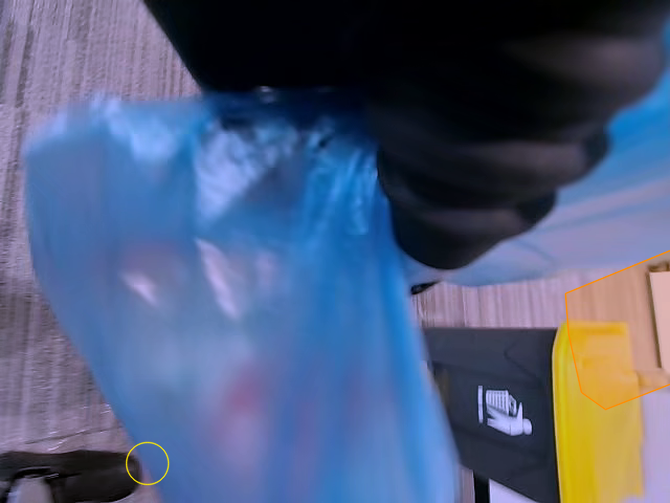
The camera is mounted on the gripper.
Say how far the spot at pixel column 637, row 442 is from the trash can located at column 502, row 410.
about 0.334 metres
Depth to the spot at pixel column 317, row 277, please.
about 0.112 metres
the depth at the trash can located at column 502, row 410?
about 0.557 metres
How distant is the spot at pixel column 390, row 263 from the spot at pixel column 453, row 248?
about 0.028 metres
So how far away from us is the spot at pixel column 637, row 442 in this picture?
about 0.627 metres
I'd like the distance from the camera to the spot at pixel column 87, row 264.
about 0.114 metres
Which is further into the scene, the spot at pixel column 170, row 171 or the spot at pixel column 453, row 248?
the spot at pixel column 170, row 171
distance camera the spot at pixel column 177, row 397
about 0.109 metres
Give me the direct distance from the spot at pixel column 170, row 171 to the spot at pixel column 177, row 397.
about 0.078 metres
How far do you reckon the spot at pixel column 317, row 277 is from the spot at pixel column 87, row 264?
about 0.083 metres
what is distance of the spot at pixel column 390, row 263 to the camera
about 0.098 metres
